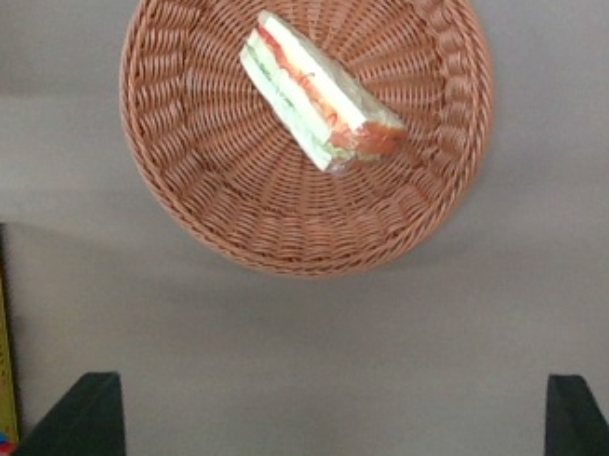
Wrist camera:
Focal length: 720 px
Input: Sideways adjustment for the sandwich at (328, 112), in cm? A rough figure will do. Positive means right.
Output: -3
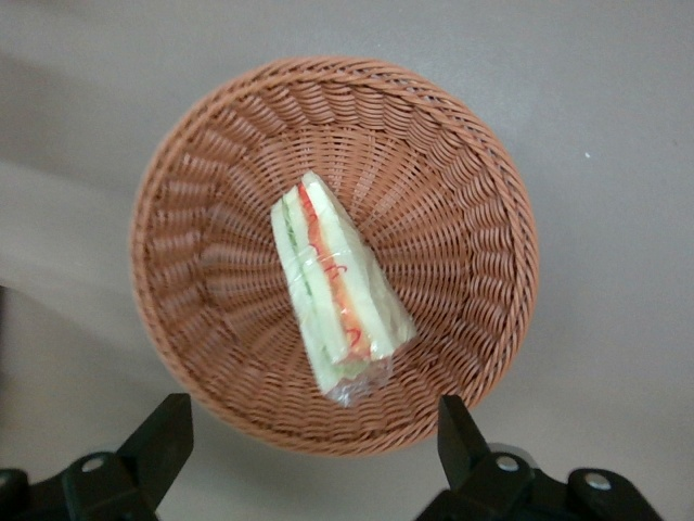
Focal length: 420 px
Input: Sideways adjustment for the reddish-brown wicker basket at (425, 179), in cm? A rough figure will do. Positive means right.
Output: +7
